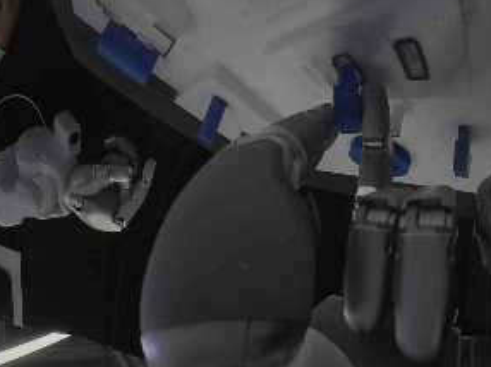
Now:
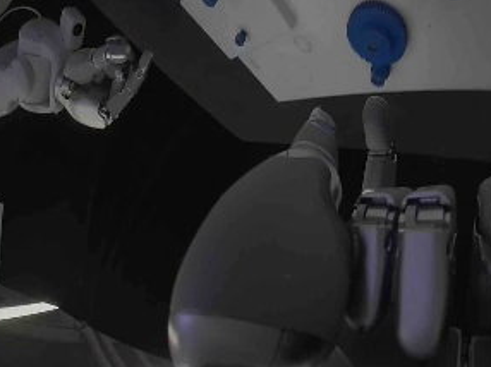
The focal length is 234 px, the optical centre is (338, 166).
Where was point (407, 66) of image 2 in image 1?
[410, 173]
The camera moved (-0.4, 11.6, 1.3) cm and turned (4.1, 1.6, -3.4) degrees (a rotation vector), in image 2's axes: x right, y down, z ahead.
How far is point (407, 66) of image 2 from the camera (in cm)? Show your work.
In image 1: (410, 173)
Lens distortion: too large to triangulate
Depth: about 23.9 cm
